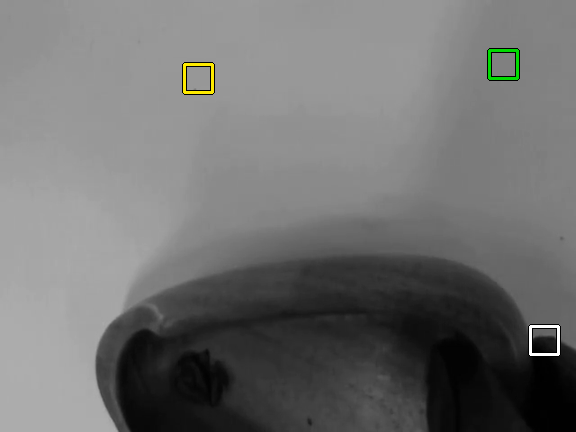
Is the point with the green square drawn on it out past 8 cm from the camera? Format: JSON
{"answer": true}
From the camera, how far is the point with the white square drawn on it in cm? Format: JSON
{"answer_cm": 11.8}
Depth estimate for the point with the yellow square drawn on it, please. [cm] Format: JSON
{"answer_cm": 13.6}
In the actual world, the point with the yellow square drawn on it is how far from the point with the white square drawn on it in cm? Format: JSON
{"answer_cm": 10.0}
